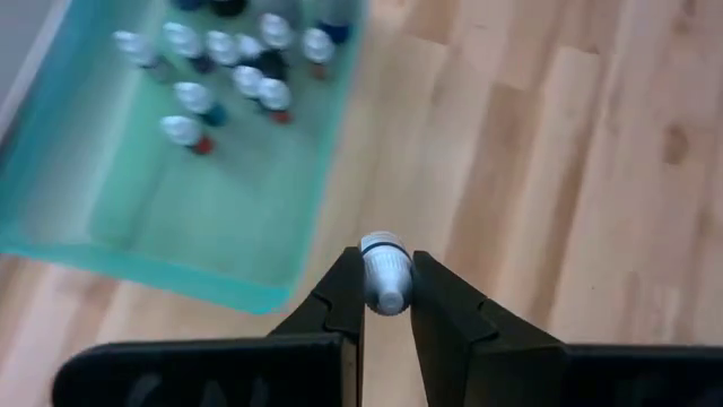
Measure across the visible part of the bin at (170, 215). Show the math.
Physical size ~ 25.1 cm
Opposite edges: (28, 90), (330, 162)
Size in the image = sqrt((330 - 28)**2 + (162 - 90)**2) = 310 px
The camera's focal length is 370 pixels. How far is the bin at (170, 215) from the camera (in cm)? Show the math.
Distance from the camera = focal length * physical size / size in the image = 370 * 25.1 / 310 = 30.0 cm
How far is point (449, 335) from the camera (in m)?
0.068
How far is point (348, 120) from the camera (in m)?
0.288
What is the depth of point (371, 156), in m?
0.283
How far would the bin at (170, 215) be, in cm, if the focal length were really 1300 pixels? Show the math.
Distance from the camera = focal length * physical size / size in the image = 1300 * 25.1 / 310 = 105.3 cm
